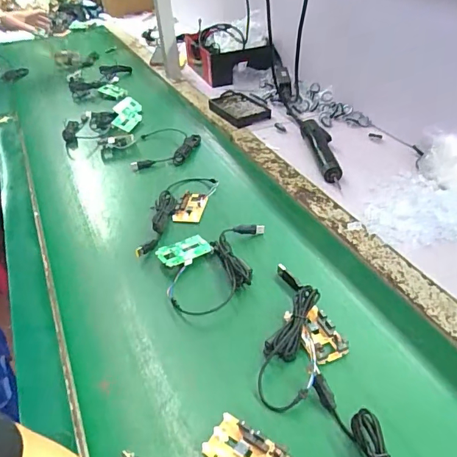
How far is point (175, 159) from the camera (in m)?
0.909
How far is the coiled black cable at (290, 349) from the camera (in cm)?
51.3
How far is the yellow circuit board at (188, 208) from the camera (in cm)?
73.8
